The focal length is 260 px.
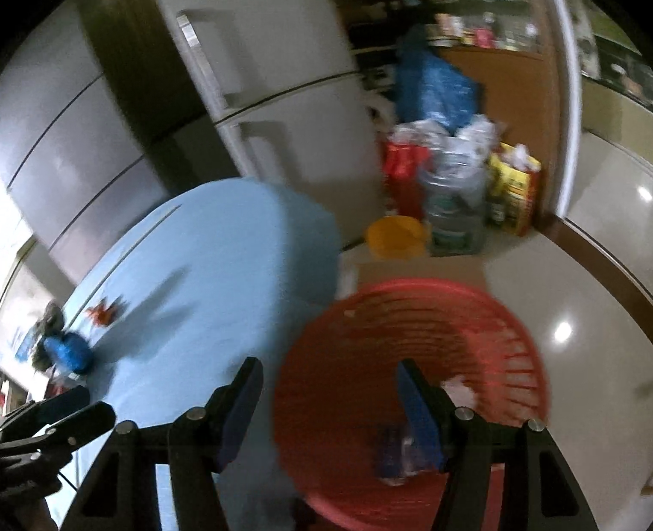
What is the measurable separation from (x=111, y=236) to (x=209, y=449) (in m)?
0.972

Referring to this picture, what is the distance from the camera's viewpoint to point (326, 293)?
311 millimetres

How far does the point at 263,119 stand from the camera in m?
0.730

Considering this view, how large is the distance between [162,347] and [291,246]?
183 mm

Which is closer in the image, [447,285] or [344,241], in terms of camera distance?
[447,285]

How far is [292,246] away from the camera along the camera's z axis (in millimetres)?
289

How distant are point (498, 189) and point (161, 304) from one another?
1136 millimetres

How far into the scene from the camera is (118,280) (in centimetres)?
41.3

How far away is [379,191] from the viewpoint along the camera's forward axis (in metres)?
1.059

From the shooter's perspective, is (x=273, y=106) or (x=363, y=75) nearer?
(x=273, y=106)

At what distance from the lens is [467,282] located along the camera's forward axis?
38.7 cm

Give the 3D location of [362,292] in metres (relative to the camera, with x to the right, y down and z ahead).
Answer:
(0.037, 0.027, 0.267)

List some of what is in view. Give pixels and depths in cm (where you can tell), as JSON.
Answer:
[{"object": "crumpled orange-red wrapper", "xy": [105, 312], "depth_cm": 31.6}, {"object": "round counter", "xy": [220, 256], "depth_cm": 31.9}, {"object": "red plastic lattice basket", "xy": [523, 333], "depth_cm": 18.6}, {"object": "blue plastic wad", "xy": [68, 353]}, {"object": "glossy cream tiled floor", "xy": [569, 294]}]

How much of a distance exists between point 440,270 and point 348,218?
0.697 metres

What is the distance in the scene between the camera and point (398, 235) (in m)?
0.899

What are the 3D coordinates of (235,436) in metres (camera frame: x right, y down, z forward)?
(-0.031, 0.057, 0.072)

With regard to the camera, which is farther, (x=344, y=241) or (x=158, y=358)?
(x=344, y=241)

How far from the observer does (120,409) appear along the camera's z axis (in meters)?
0.190
